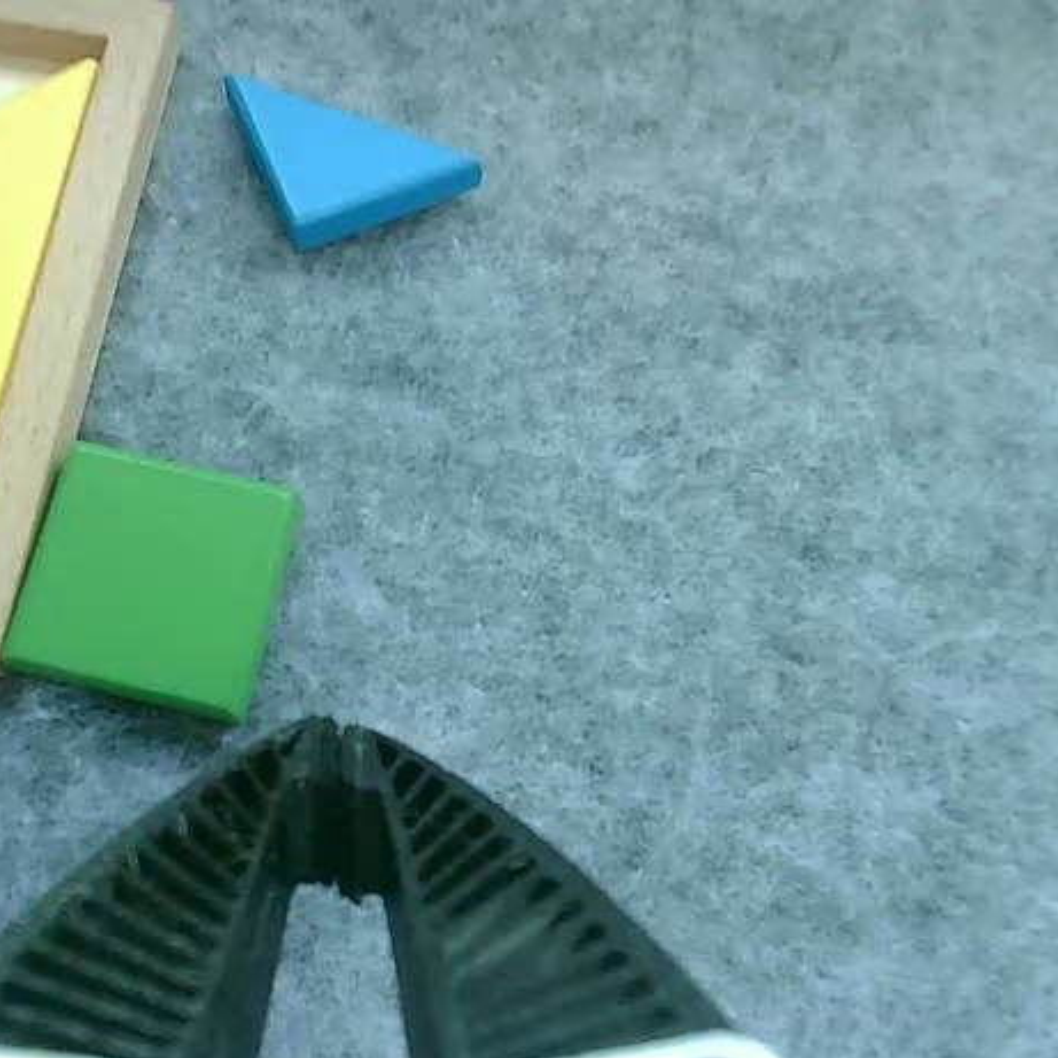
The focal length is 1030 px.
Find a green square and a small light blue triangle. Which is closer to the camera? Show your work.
Green square: at (154, 574), depth ≈ 15.1 cm
Small light blue triangle: at (347, 161), depth ≈ 17.5 cm
Compare the depths: 15.1 < 17.5
Answer: green square
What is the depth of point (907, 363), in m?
0.18
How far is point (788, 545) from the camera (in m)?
0.17
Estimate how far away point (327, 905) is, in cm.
14.8
